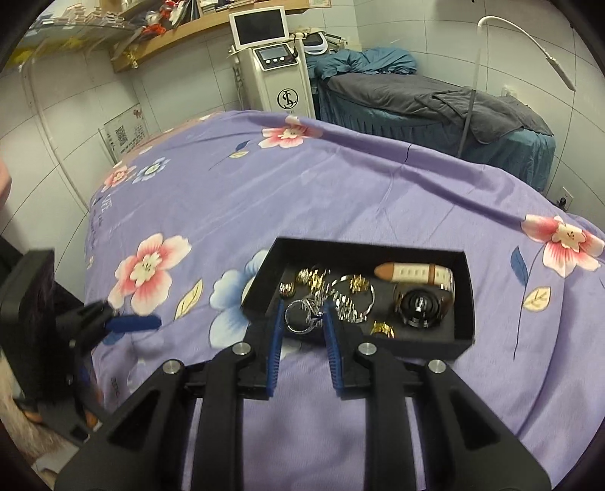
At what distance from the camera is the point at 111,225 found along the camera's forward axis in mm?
414

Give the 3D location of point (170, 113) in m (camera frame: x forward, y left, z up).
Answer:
(1.443, 1.069, 1.069)

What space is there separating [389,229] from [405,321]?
12.8cm

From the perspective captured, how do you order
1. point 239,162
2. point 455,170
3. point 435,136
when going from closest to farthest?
point 455,170 → point 239,162 → point 435,136

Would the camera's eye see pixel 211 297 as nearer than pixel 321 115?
Yes

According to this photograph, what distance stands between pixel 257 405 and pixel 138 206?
0.50m

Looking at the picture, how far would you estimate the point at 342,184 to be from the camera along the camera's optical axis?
36.3 cm

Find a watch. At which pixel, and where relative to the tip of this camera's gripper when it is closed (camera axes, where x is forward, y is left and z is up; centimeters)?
(422, 302), offset (6.3, -11.1, -1.8)

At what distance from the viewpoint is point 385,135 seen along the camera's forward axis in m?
1.01

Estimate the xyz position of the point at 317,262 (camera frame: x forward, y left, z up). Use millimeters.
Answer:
(253, -17, -19)

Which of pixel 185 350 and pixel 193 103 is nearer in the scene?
pixel 185 350

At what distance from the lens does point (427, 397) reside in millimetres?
54

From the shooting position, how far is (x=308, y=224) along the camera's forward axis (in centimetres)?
31.7

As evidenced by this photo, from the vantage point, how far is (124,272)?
301 millimetres

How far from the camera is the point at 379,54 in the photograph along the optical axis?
1232mm

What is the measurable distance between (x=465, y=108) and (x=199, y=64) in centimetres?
177.2

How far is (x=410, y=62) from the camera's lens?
1173mm

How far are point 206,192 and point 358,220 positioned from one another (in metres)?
0.30
